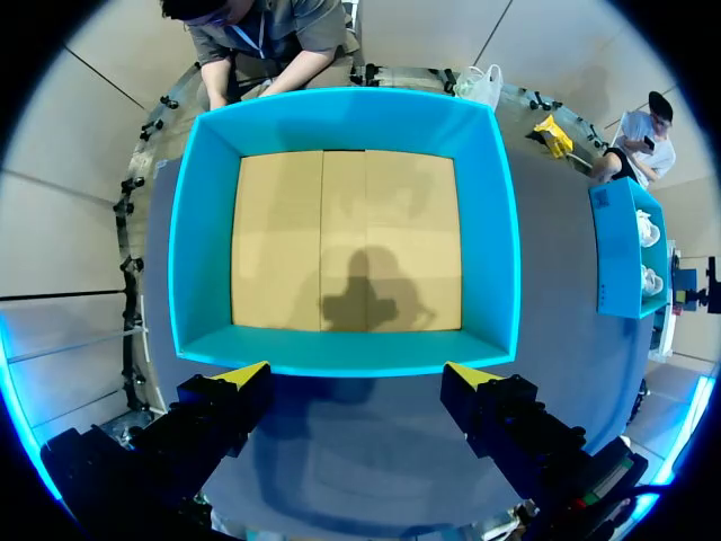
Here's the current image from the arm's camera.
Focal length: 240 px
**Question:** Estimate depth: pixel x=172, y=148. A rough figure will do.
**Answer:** 116 cm

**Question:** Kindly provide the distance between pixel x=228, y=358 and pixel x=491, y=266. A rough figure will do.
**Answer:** 31 cm

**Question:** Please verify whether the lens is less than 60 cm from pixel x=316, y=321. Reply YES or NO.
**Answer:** YES

